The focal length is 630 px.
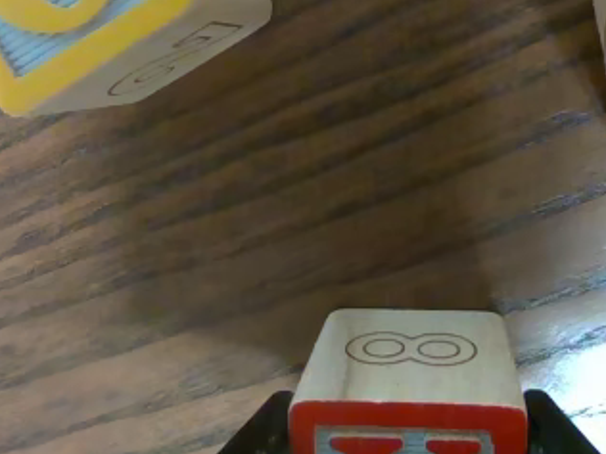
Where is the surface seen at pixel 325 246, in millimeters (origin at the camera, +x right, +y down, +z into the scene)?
(4, 3, 106)

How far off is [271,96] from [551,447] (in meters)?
0.066

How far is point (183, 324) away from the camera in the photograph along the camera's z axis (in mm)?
116

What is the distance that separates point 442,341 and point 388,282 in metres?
0.017

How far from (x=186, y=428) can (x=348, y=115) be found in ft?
0.215

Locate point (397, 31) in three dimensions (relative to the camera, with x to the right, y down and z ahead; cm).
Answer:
(1.5, -3.0, 9.4)

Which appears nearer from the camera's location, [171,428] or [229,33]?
[229,33]

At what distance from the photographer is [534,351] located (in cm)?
10.1

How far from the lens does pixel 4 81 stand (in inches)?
3.08

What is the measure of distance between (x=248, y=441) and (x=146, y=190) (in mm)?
49

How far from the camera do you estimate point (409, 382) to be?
0.079 m

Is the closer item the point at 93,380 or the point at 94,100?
the point at 94,100

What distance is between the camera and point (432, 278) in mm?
103

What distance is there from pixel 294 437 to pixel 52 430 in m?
0.070

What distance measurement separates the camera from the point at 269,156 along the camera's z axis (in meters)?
0.104

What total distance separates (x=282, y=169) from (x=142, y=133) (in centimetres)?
2.4

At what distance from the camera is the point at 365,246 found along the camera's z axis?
0.104 m

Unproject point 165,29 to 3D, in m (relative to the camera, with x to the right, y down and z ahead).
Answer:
(-0.015, -0.023, 0.074)

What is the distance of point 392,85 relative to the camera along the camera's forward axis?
0.096m

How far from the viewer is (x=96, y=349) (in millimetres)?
121

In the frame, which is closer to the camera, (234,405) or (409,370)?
(409,370)
